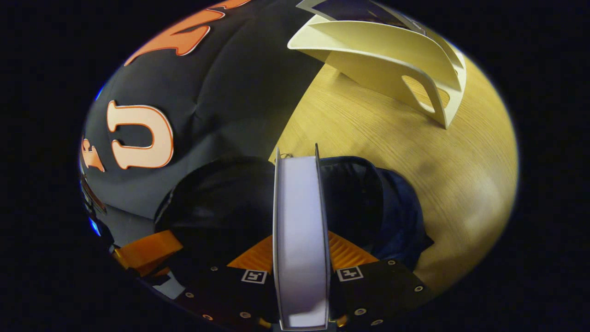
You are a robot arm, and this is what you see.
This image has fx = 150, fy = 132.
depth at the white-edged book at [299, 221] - 11.4 cm.
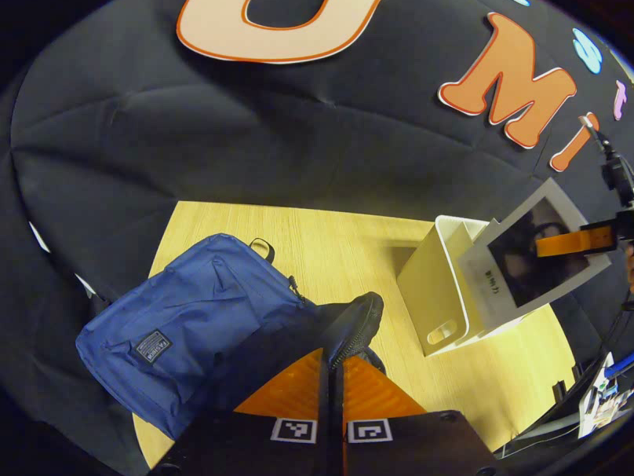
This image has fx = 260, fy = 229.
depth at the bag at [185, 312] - 28.3 cm.
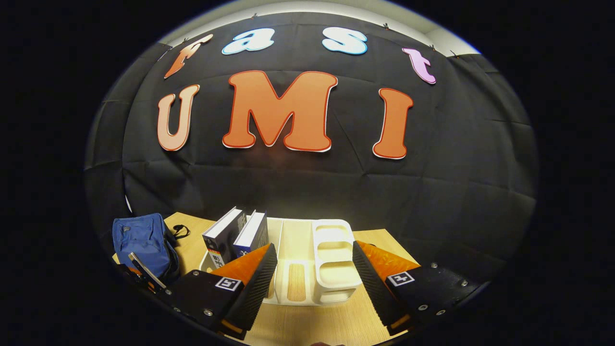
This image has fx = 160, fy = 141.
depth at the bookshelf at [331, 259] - 27.6 cm.
